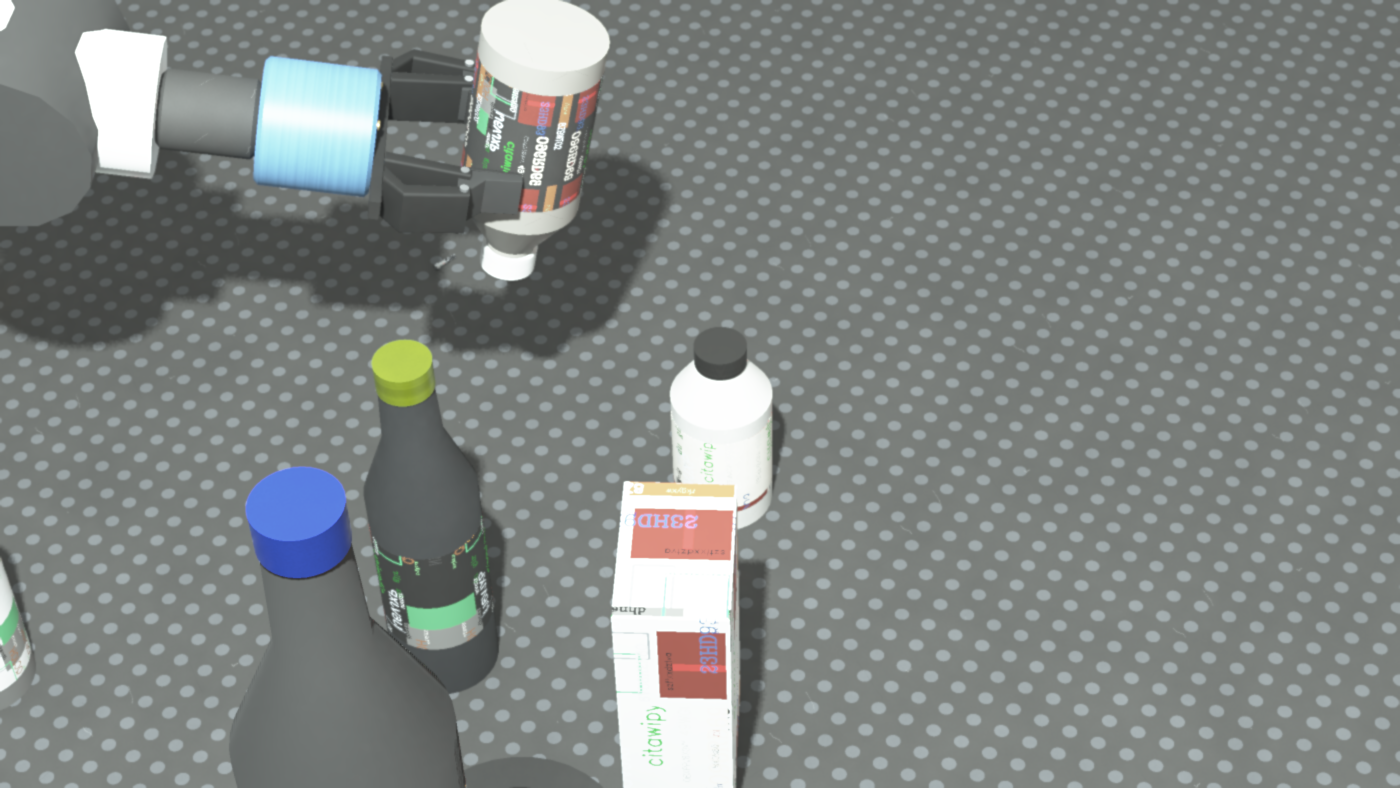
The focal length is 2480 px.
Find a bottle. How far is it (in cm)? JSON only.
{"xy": [533, 120], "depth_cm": 124.9}
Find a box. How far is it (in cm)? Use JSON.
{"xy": [677, 635], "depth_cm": 119.4}
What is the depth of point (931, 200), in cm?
165.1
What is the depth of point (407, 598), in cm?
131.4
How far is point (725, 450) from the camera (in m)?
1.401
